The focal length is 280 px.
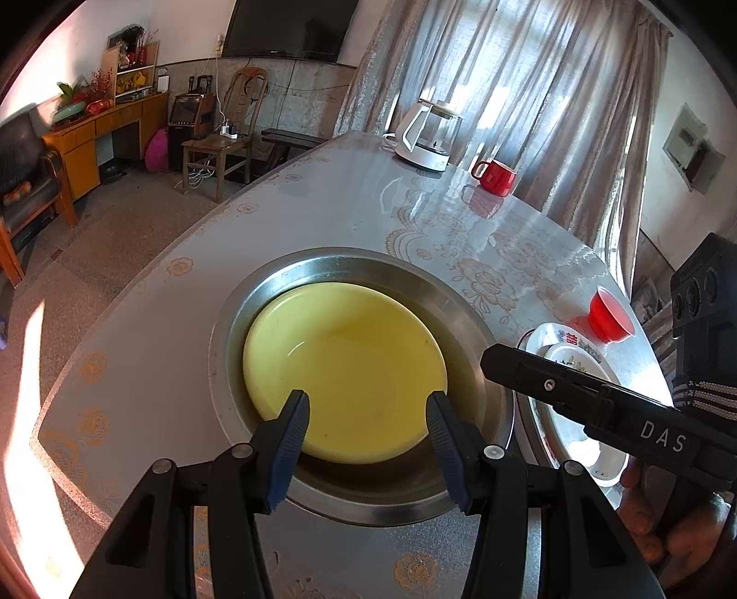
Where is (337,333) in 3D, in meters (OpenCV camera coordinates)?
(-0.019, 0.008, 0.189)

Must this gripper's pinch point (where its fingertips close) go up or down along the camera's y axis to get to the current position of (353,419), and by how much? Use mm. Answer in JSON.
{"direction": "down", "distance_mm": 21}

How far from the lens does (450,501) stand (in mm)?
103

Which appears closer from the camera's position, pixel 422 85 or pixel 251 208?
pixel 251 208

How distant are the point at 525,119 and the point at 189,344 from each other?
1.986 meters

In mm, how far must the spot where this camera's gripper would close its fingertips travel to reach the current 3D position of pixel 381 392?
42

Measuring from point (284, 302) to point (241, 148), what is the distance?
2.114 m

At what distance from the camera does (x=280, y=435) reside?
0.085 meters

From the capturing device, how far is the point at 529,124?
4.016 feet

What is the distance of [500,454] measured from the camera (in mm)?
72

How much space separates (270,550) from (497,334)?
0.895 feet

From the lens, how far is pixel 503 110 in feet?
4.046

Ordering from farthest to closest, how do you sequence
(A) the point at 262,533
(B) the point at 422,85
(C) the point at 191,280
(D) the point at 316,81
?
(D) the point at 316,81 → (B) the point at 422,85 → (C) the point at 191,280 → (A) the point at 262,533

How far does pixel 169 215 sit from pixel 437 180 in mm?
1686

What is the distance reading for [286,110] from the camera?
1572 millimetres

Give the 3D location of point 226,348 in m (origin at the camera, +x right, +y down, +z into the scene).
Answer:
(-0.066, 0.013, 0.124)

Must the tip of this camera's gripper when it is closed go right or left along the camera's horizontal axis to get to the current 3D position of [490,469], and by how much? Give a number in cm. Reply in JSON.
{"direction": "right", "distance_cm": 3.6}

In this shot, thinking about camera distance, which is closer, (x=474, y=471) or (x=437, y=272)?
(x=474, y=471)

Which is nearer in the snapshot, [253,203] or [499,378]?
[499,378]

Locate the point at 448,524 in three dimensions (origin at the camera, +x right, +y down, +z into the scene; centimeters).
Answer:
(5.2, 12.9, 14.2)

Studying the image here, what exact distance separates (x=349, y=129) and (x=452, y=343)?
1882 mm

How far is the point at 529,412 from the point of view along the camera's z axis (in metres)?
0.166

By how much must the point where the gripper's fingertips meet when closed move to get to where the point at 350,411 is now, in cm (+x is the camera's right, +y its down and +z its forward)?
(-0.9, 1.7, 2.9)

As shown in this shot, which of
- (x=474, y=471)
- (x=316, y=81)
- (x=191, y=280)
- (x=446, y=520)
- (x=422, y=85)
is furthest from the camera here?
(x=316, y=81)

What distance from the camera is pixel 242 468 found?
6.7 cm

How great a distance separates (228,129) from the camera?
151.0cm

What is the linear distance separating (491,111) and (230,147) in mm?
1690
